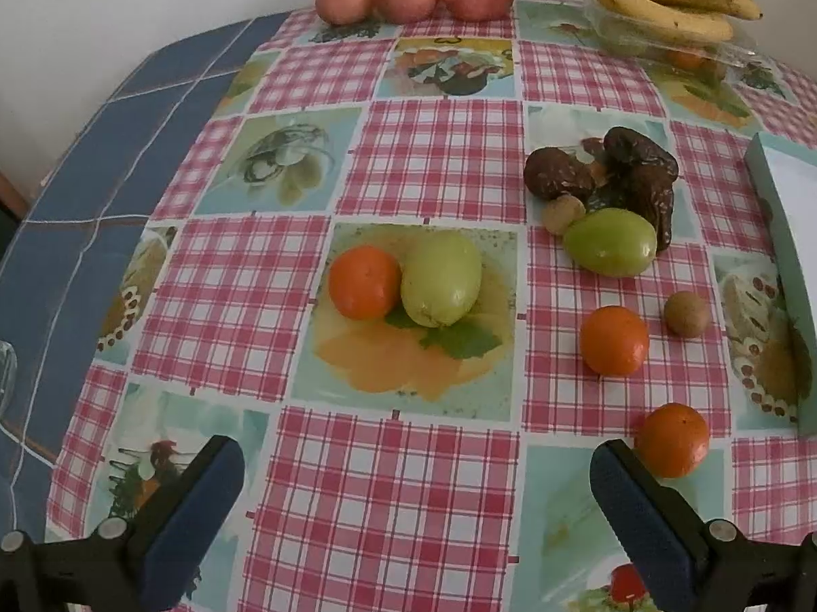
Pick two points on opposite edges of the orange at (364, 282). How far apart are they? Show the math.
Actual size ≈ 3.9 cm
Edge pixels: (364, 245), (364, 321)
Apparent size = 321 - 245 = 76 px
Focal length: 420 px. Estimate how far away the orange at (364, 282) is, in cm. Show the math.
Depth = focal length * actual size / apparent size = 420 * 3.9 / 76 = 21.6 cm
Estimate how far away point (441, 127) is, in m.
0.288
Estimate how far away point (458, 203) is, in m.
0.255
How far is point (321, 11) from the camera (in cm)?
37.9
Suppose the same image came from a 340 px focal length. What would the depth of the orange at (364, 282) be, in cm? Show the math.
Depth = focal length * actual size / apparent size = 340 * 3.9 / 76 = 17.4 cm
